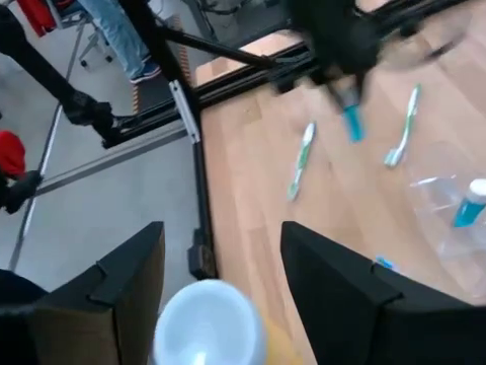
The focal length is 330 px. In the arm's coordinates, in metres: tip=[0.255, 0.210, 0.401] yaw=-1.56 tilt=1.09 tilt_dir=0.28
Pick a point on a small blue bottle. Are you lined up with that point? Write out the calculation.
Small blue bottle: at (482, 191)
Where the gripper would land if lowered vertically: below the picture
Gap right in the picture ~ 0.190 m
Gap up in the picture ~ 0.169 m
Picture right, in the arm's axes = (cos(yaw), sin(yaw)) = (cos(-1.56), sin(-1.56)) = (0.011, -1.000)
Picture up, in the arm's axes = (-sin(yaw), cos(yaw)) = (1.000, 0.011)
Move = gap right * picture right + gap up * picture up = 0.190 * (0.011, -1.000) + 0.169 * (1.000, 0.011) = (0.171, -0.188) m
Target = tip + move = (0.255, 0.210) + (0.171, -0.188) = (0.426, 0.022) m
Distance to move = sqrt(0.171**2 + (-0.188)**2) = 0.254 m
Lined up (within 0.02 m)? 0.254 >= 0.02, so no
